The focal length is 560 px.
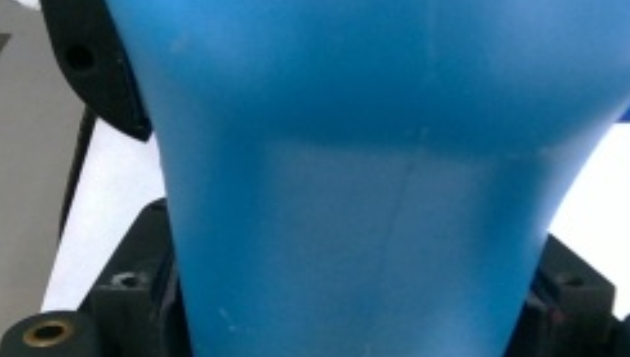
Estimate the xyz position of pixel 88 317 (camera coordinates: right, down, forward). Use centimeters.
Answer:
(-2.9, 1.8, 7.0)

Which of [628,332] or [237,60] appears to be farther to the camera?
[628,332]

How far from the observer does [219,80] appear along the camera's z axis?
43 millimetres

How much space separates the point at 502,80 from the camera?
4.3 cm

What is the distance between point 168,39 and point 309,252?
0.078ft

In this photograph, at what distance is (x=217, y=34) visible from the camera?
41 millimetres

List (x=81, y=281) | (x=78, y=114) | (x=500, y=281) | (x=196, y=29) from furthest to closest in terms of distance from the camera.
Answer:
1. (x=78, y=114)
2. (x=81, y=281)
3. (x=500, y=281)
4. (x=196, y=29)

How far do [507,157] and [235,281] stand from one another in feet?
0.100

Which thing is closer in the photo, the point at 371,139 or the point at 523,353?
the point at 371,139

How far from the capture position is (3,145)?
1.293m

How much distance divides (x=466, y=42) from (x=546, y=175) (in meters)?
0.017

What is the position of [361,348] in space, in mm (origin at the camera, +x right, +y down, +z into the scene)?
(5, 19, 63)

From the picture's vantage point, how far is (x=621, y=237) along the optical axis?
13.36 inches

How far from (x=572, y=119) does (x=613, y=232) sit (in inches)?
13.23

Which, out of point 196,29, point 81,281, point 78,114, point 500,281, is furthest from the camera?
point 78,114

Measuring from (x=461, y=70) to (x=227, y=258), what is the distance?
0.100 feet

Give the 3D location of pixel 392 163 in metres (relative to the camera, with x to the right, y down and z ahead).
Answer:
(0.006, -0.001, 0.047)

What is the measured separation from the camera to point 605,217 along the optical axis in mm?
351

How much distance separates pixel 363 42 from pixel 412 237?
0.067 feet

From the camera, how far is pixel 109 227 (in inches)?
12.51

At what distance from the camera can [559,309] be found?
0.076 m

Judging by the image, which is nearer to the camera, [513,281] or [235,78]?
[235,78]

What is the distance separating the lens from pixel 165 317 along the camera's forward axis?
0.073 metres
